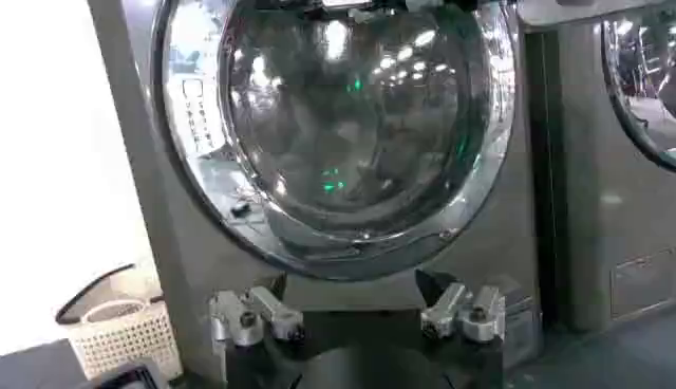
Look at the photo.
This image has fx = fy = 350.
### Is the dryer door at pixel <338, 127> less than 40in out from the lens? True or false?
true

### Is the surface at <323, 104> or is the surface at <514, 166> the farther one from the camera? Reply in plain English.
The surface at <514, 166> is the farther one.

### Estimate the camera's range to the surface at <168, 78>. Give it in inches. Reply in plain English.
17.0in, roughly.

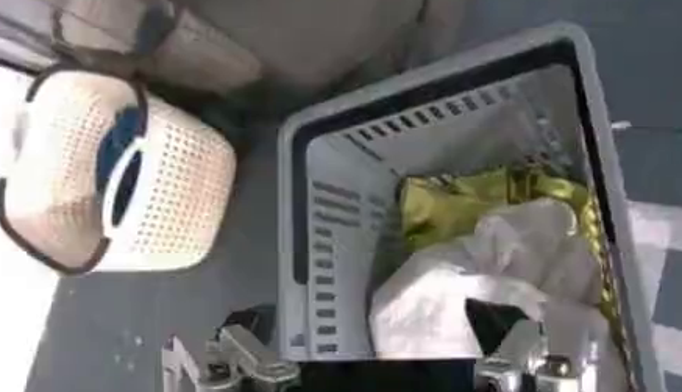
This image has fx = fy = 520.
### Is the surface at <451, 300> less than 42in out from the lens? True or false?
true

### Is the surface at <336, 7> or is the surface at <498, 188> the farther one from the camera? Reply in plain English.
The surface at <498, 188> is the farther one.

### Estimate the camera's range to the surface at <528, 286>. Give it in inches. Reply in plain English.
19.3in, roughly.

